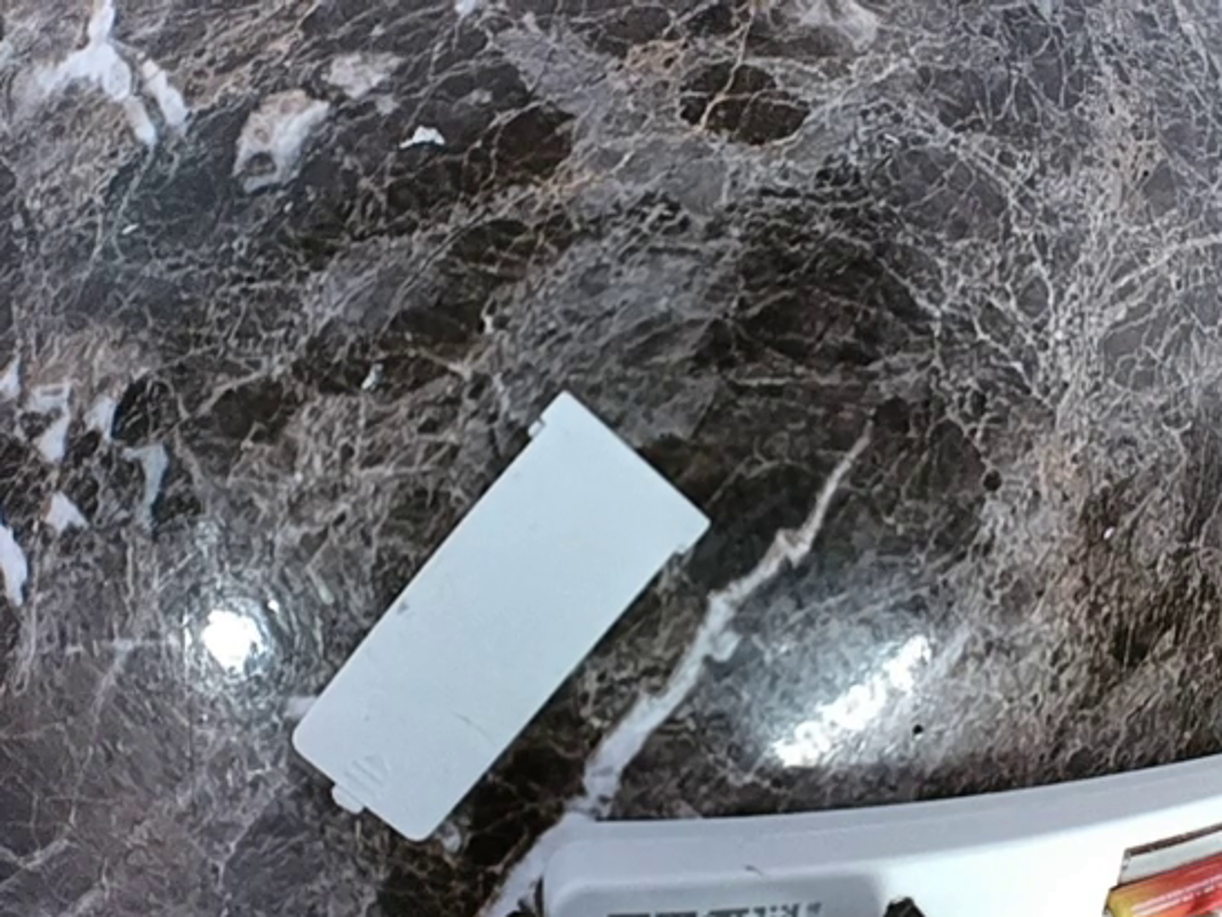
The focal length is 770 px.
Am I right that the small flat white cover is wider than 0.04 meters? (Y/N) N.
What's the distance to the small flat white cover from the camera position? 0.097 meters, roughly.
